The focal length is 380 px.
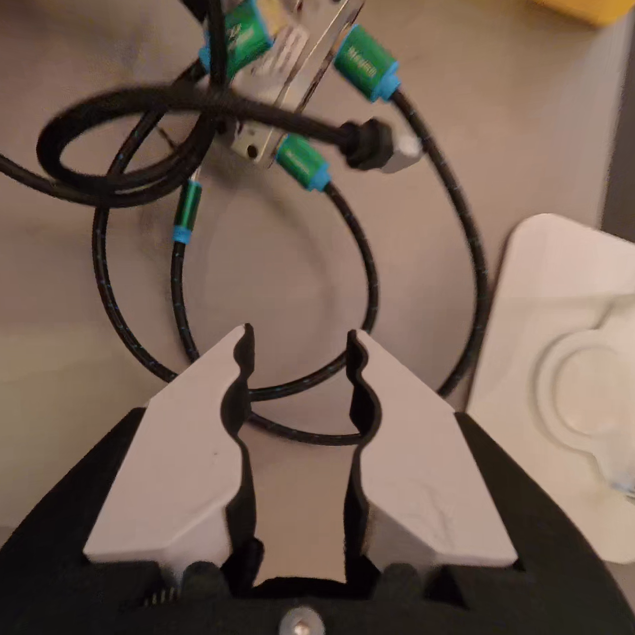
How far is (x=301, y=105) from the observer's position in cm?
19.8

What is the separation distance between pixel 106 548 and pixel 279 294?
20.1 centimetres

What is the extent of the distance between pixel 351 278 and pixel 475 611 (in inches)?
8.71

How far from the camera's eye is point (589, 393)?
270mm

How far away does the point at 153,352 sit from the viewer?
0.753 ft

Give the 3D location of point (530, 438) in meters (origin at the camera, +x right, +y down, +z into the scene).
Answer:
(0.148, 0.088, 0.263)

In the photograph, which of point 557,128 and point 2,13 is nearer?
point 2,13

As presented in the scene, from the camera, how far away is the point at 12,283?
221 millimetres

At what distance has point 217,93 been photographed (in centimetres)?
14.1

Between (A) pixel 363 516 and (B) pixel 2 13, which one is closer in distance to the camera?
(A) pixel 363 516

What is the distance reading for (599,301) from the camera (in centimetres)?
29.0

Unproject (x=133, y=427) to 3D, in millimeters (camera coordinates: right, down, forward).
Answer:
(-42, 26, 83)

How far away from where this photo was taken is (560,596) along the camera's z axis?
2.10 inches

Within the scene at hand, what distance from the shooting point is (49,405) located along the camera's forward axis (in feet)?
0.698

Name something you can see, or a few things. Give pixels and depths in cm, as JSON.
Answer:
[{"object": "white base plate", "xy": [584, 382], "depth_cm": 27.1}, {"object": "switch", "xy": [318, 13], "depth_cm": 17.7}]

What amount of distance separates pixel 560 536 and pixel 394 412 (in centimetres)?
4.0

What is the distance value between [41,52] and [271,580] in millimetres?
351
